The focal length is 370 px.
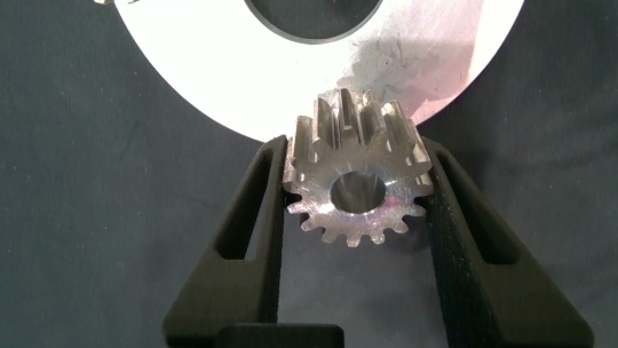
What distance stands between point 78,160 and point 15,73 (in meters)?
0.043

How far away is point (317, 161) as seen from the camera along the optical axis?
0.327 ft

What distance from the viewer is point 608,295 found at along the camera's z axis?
0.200m

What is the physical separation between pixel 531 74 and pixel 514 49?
0.51 inches

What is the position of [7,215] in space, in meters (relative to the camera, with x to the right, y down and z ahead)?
(-0.160, 0.022, 0.201)

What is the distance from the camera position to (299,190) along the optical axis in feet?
0.343

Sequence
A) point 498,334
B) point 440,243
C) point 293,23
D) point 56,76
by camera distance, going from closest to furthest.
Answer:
point 498,334 → point 440,243 → point 293,23 → point 56,76

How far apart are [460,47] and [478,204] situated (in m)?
0.064

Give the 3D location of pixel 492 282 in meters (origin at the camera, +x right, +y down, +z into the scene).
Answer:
(0.036, 0.021, 0.073)

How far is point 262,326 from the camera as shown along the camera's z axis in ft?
0.205

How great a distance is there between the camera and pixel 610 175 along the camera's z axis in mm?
158

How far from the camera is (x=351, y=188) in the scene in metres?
0.109

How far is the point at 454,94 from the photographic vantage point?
0.137 meters

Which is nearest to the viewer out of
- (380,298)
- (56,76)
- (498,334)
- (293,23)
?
(498,334)

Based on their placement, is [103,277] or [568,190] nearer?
[568,190]

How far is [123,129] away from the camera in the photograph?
0.537 ft

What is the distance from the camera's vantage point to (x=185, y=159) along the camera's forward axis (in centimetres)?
17.0

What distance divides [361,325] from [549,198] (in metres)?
0.130

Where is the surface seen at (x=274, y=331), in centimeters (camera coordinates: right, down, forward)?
(-0.6, 2.6, 6.2)

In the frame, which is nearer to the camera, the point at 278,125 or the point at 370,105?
the point at 370,105

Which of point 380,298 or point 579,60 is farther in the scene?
point 380,298

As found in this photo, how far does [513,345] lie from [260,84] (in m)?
0.114

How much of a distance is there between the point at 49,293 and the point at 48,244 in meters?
0.047
